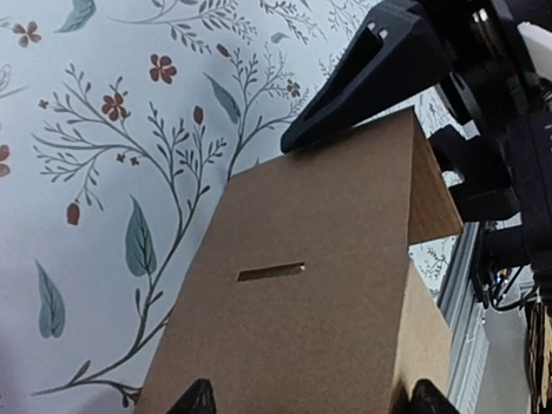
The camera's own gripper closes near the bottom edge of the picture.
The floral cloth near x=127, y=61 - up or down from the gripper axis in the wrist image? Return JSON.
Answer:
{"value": "up"}
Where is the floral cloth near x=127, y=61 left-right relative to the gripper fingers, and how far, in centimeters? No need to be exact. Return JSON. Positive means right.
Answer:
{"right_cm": -8}
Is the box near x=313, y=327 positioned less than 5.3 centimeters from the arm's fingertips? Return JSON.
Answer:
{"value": true}
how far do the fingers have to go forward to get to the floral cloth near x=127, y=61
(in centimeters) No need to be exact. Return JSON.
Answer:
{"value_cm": 11}
